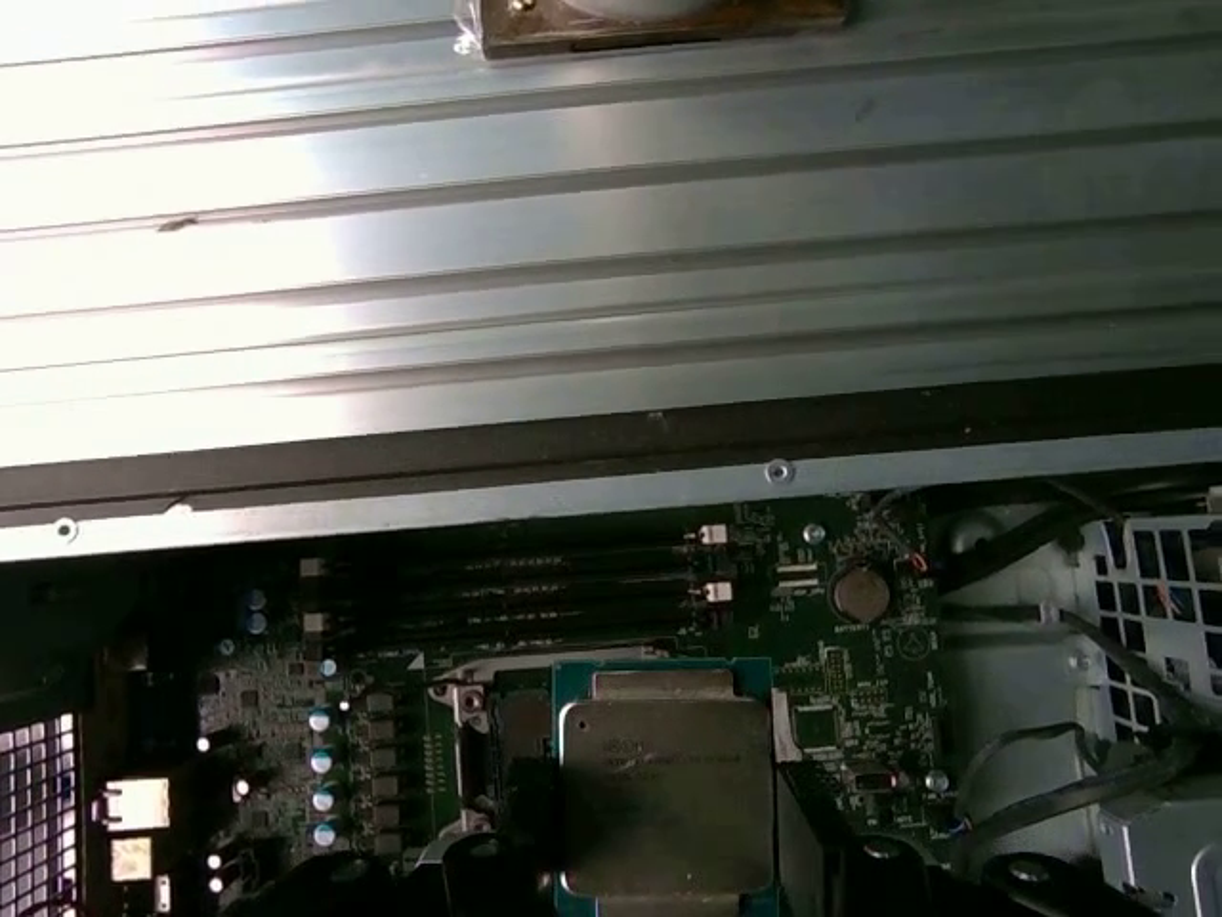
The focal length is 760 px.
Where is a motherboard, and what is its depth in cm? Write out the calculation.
Pixel: (379, 692)
Edges: (199, 713), (937, 673)
Size in pixels = √((937 − 199)² + (713 − 673)²) = 739 px
True size ≈ 28.2 cm
Distance from the camera = focal length × true size ÷ size in pixels = 760 × 28.2 ÷ 739 = 29.0 cm
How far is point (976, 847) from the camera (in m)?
0.276
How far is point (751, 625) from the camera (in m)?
0.286
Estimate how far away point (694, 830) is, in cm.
13.9
